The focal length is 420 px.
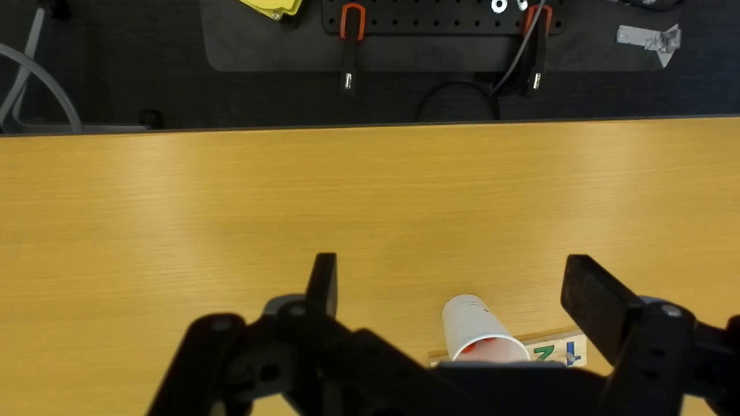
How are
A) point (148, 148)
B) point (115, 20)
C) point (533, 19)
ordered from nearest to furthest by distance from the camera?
point (148, 148) → point (533, 19) → point (115, 20)

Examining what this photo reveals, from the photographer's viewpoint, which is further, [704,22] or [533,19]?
[704,22]

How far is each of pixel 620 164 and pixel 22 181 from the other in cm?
68.8

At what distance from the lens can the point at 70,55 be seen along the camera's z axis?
4.422ft

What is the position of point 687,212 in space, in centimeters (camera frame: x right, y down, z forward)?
(39.4, 0.3, 52.8)

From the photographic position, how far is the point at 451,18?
1.702ft

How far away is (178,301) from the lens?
540 millimetres

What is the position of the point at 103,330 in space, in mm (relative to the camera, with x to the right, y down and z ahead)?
(-347, 156, 550)

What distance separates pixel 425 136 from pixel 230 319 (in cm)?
40.0

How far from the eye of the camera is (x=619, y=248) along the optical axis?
21.34 inches

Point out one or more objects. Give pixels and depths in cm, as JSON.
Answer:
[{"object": "white cup", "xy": [470, 320], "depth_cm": 49.1}]

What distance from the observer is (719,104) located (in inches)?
60.41

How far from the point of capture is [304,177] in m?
0.49

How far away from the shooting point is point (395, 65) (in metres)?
0.54

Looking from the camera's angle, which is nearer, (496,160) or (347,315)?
(496,160)

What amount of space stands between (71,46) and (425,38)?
1.33 m

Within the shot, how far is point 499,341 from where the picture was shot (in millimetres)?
522

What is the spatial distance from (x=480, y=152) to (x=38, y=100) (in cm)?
154.2
